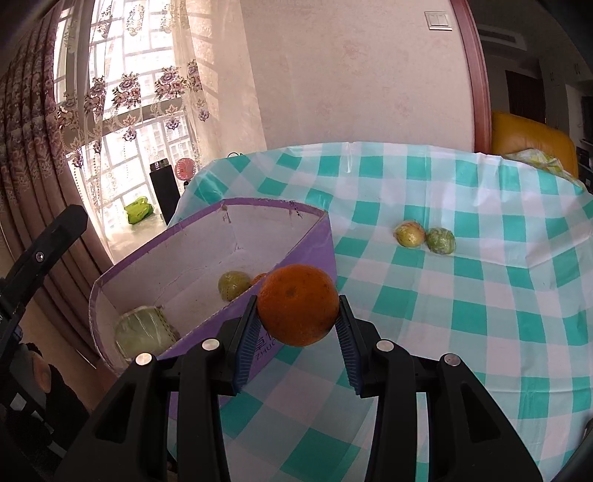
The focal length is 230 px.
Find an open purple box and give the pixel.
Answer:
(296, 237)

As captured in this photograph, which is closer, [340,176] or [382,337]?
[382,337]

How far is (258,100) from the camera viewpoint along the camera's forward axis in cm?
78.1

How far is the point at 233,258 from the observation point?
46.3 cm

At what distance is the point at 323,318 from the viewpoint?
0.101m

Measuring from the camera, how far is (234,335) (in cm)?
8.4

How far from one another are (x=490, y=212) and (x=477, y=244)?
8.2 cm

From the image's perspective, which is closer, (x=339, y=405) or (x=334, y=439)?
(x=334, y=439)

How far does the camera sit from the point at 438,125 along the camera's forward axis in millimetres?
634

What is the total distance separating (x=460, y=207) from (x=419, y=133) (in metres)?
0.482

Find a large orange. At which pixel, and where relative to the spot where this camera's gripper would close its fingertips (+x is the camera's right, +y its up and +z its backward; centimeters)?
[298, 304], offset (-0.1, 1.0, 2.9)

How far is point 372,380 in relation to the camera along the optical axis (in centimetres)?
6.4

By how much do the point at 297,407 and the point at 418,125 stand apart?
0.910m

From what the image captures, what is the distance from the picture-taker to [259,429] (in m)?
0.177

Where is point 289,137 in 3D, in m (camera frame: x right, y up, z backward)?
(-0.041, 0.502, -0.973)

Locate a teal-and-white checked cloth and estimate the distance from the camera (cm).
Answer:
(481, 296), 25.6 cm

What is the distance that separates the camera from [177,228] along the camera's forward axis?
380 millimetres

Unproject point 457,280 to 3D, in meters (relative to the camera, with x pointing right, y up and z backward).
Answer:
(0.257, -0.055, -0.299)

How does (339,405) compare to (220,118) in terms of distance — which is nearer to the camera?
(339,405)

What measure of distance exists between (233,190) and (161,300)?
0.877ft
